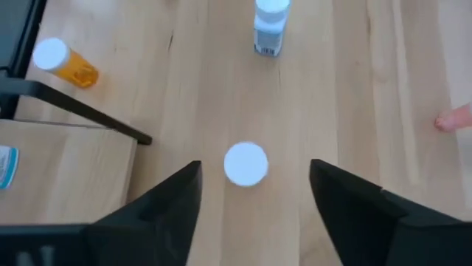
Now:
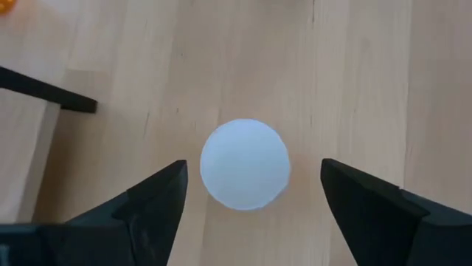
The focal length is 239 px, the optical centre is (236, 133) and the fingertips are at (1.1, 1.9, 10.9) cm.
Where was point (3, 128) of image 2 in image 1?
[109, 155]
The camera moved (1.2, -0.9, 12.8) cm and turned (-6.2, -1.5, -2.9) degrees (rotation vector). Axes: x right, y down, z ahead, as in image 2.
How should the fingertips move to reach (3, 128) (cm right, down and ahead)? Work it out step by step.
Match in image 1: (109, 155)
Lens distortion: small
Corrected for the turn = (109, 155) rotated by (6.2, 1.5, 2.9) degrees = (117, 123)
Disparity in x = 117 - 3 = 114 px
Pixels from centre = 117 - 236 = -119 px
Depth = (focal length * move right - pixels from centre * move ahead) / disparity = (239 * 1.2 - (-119) * 12.8) / 114 = (286.8 - (-1523.2)) / 114 = 1810 / 114 = 15.9 cm
Right of the camera: about -15.7 cm
Down from the camera: about -0.3 cm
Offset = (right, down, depth) - fingertips = (-15.7, -0.3, 15.9) - (1.1, 1.9, 10.9) = (-16.8, -2.2, 5.0) cm
Between the fingers? no
